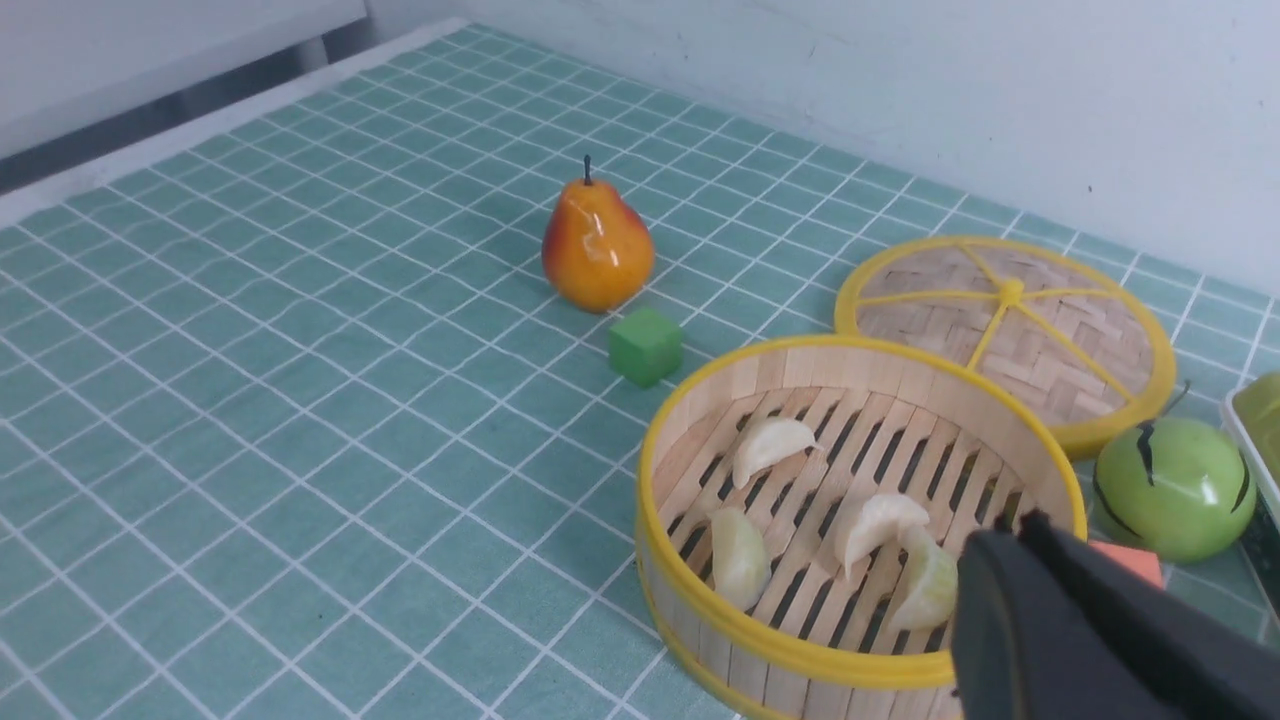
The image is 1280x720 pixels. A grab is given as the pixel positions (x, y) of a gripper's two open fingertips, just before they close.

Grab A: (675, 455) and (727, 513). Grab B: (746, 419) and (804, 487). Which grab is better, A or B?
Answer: B

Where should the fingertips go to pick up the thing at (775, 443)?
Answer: [[742, 430], [789, 484]]

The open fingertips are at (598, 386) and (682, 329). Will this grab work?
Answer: Yes

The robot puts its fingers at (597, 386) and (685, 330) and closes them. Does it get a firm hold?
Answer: Yes

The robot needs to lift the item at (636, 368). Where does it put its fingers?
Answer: [[583, 349], [712, 368]]

